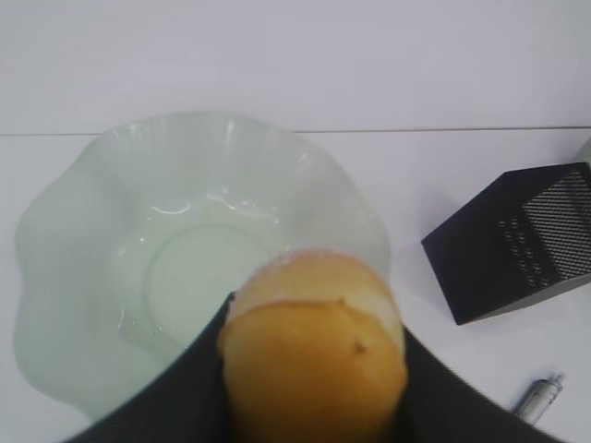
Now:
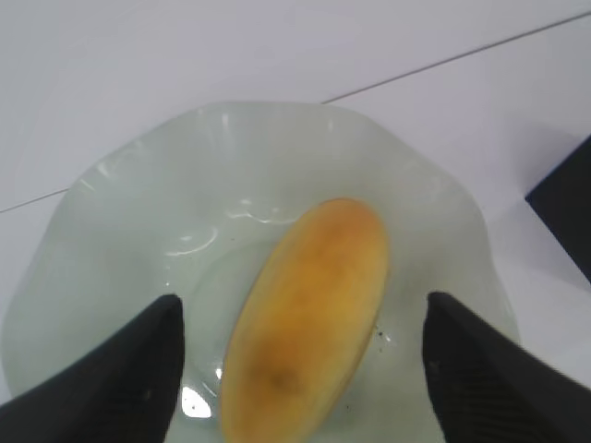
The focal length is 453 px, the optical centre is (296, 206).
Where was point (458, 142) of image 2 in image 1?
[385, 190]
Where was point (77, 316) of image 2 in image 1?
[78, 233]
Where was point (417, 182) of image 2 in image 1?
[352, 203]
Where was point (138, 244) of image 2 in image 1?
[133, 195]
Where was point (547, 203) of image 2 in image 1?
[434, 246]
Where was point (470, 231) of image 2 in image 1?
[379, 244]
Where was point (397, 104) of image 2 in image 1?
[349, 151]
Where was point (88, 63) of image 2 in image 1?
[116, 48]
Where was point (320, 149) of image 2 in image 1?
[290, 164]
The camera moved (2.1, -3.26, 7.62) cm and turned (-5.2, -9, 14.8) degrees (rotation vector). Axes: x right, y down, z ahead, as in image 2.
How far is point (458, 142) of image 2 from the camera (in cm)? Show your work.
In image 1: (385, 190)
Lens distortion: small
Without the rotation = (385, 190) rotated by (5.2, 9, -14.8) degrees = (449, 114)
Parallax in y = 114 − 142 = -28 px
Pixels from centre = 114 − 206 = -92 px
Depth = (focal length × move down − pixels from centre × move ahead) / parallax = (453 × (-3.26) − (-92) × 7.62) / (-28) = (-1476.78 − (-701.04)) / (-28) = -775.74 / (-28) = 27.7 cm
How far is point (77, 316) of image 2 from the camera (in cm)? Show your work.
In image 1: (78, 233)
Lens distortion: small
Without the rotation = (78, 233) rotated by (5.2, 9, -14.8) degrees = (168, 234)
Parallax in x = 168 − 77 = 91 px
Pixels from centre = 168 − 296 = -128 px
Depth = (focal length × move right − pixels from centre × move ahead) / parallax = (453 × 2.1 − (-128) × 7.62) / 91 = (951.3 − (-975.36)) / 91 = 1926.66 / 91 = 21.2 cm
